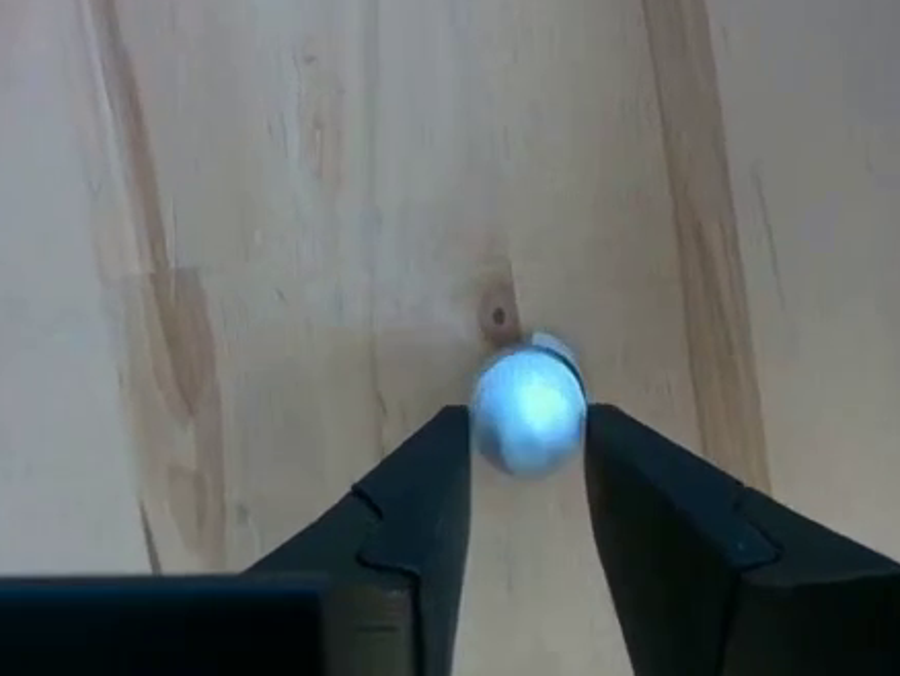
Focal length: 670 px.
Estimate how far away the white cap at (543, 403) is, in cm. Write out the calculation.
True size: about 1.9 cm
Endpoints: (471, 403), (586, 403)
Size in the image = 586 - 471 = 115 px
Distance = focal length * true size / size in the image = 670 * 1.9 / 115 = 11.1 cm
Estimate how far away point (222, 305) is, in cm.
13.9
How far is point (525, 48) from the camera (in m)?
0.13
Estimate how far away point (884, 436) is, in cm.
12.6
